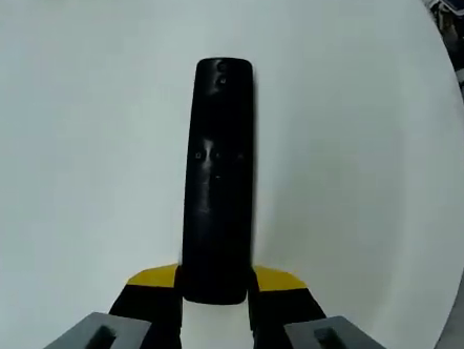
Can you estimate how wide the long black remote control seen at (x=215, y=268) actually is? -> 0.037 m.
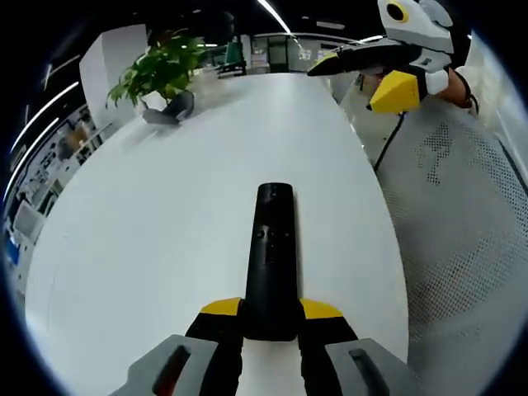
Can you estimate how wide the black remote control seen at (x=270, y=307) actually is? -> 0.035 m.
